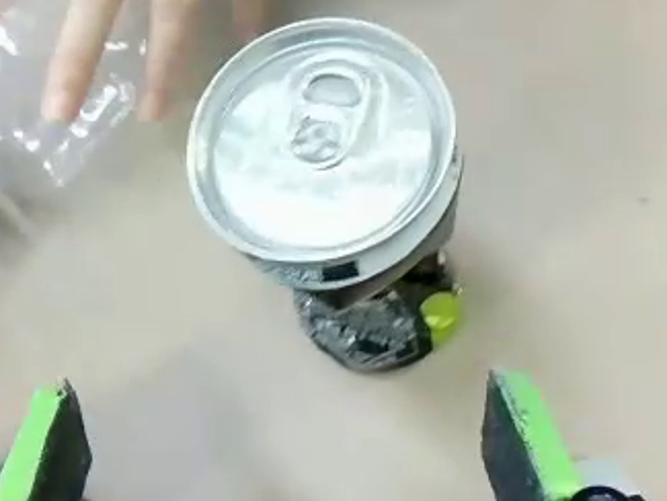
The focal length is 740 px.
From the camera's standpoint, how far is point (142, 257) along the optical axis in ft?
0.95

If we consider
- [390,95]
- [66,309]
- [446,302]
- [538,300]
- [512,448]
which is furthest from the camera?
[66,309]

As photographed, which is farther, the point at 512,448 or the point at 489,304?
the point at 489,304

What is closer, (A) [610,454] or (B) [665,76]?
(A) [610,454]

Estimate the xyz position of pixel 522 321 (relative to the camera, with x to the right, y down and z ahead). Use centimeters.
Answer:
(6.7, 2.5, 25.6)

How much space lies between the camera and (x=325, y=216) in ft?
0.47

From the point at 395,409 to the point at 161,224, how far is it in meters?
0.12

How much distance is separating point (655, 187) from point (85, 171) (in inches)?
9.26

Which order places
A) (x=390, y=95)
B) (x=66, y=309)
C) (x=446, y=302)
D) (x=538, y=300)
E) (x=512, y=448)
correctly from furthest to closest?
(x=66, y=309) > (x=538, y=300) > (x=446, y=302) > (x=390, y=95) > (x=512, y=448)

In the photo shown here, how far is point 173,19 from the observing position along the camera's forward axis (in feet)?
0.87

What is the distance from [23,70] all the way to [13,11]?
0.04 metres

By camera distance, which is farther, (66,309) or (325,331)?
(66,309)

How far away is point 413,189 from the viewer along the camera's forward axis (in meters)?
0.14

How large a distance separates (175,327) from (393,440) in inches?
3.64

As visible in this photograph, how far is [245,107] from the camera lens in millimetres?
152

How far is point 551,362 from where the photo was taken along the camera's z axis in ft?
0.82

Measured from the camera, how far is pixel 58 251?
0.30 m

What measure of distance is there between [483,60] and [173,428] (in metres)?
0.19

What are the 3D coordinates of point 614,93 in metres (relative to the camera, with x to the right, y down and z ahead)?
(0.113, -0.061, 0.279)

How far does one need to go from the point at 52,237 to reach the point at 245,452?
0.13m

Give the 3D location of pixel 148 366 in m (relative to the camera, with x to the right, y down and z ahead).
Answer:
(-0.069, 0.045, 0.274)

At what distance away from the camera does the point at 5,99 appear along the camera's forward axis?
33.5cm

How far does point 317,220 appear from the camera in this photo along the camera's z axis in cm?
14.3
